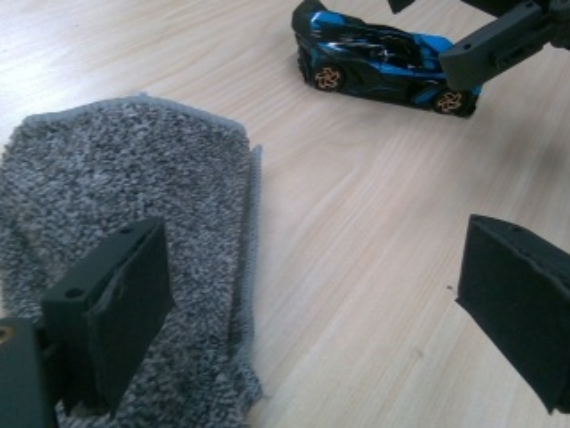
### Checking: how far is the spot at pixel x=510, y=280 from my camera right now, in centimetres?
8.0 cm

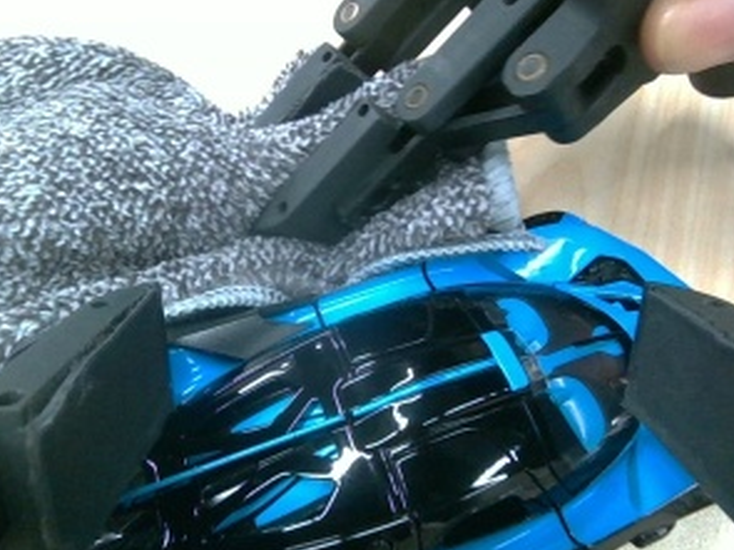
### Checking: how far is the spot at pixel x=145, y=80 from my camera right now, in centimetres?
12.8 cm

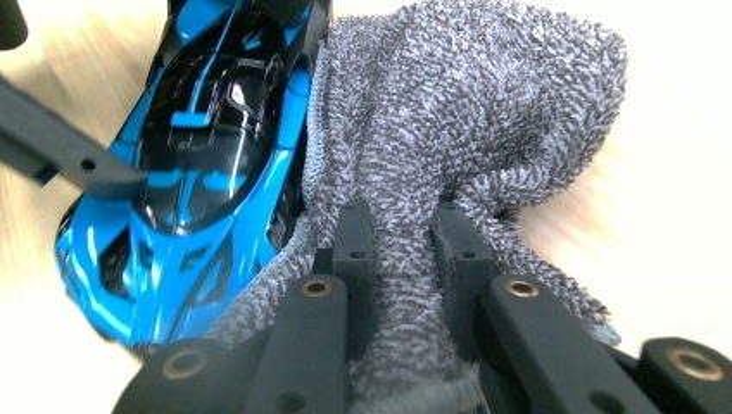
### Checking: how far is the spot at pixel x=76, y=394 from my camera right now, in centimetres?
11.0 cm

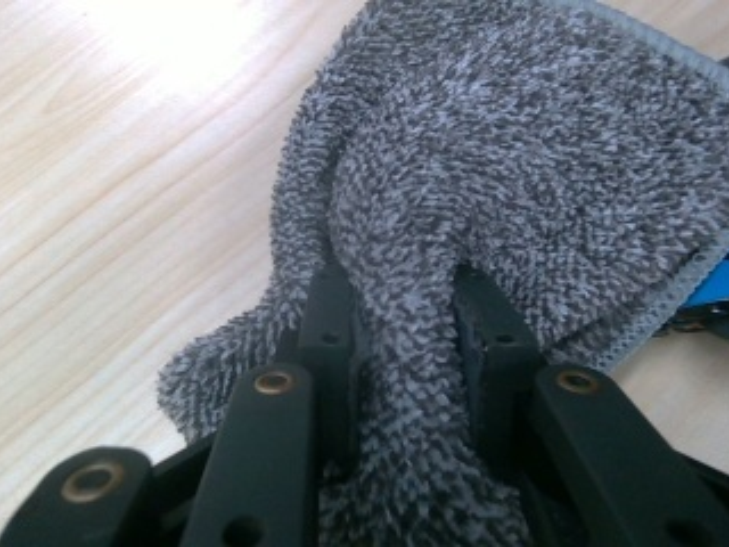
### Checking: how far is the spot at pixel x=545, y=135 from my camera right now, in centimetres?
10.4 cm

